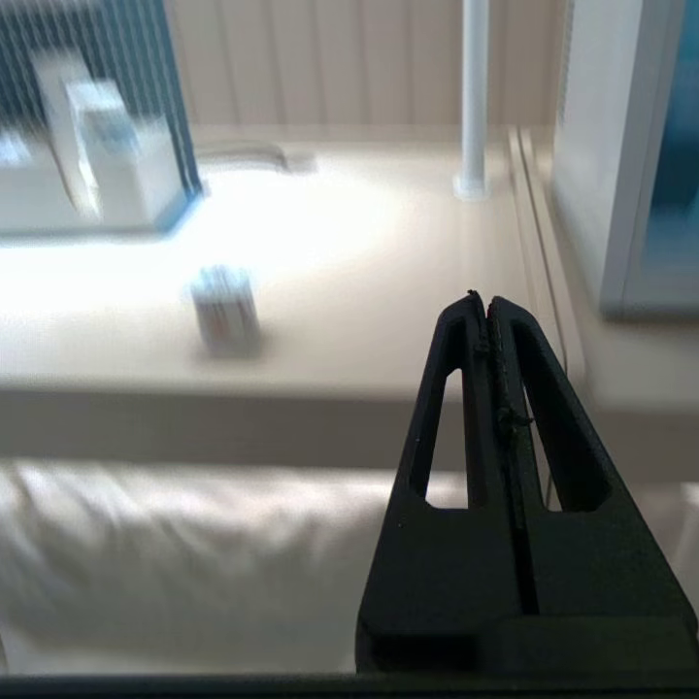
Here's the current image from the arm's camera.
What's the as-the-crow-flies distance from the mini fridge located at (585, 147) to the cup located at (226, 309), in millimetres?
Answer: 376 mm
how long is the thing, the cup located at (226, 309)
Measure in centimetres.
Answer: 8.0 cm
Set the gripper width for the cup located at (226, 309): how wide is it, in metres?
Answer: 0.050 m
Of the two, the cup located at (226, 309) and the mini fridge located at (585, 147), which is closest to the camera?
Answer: The cup
